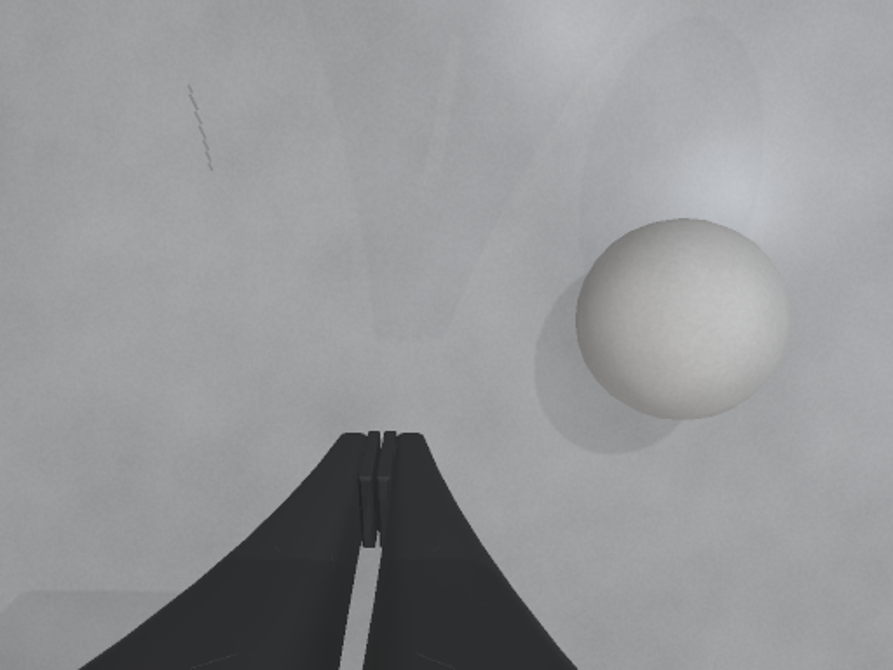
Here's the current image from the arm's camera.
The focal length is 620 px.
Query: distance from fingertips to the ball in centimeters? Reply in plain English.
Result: 6.2 centimeters from the fingertips.
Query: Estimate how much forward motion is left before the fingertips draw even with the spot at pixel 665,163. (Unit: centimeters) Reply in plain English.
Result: 4.1 centimeters along the approach axis.
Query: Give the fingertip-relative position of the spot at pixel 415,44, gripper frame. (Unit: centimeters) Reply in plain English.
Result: 0.6 centimeters right, 7.7 centimeters up and 4.7 centimeters forward.
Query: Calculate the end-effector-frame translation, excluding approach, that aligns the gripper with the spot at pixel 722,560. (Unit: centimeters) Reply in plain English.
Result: Move 8.0 centimeters right and 3.8 centimeters down to align with the spot at pixel 722,560.
